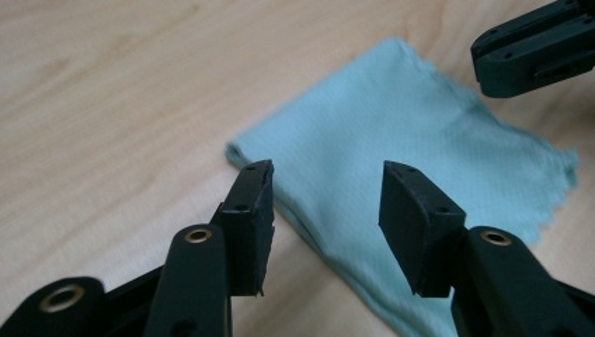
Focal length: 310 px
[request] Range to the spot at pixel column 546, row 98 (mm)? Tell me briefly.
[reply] The spot at pixel column 546, row 98 appears at a camera distance of 182 mm.
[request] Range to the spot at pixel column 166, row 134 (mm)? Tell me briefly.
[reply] The spot at pixel column 166, row 134 appears at a camera distance of 149 mm.
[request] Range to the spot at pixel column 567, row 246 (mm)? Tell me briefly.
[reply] The spot at pixel column 567, row 246 appears at a camera distance of 136 mm.
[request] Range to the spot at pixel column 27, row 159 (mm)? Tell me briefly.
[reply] The spot at pixel column 27, row 159 appears at a camera distance of 136 mm.
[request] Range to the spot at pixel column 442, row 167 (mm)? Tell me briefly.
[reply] The spot at pixel column 442, row 167 appears at a camera distance of 149 mm.
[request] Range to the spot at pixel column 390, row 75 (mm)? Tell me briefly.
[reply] The spot at pixel column 390, row 75 appears at a camera distance of 178 mm.
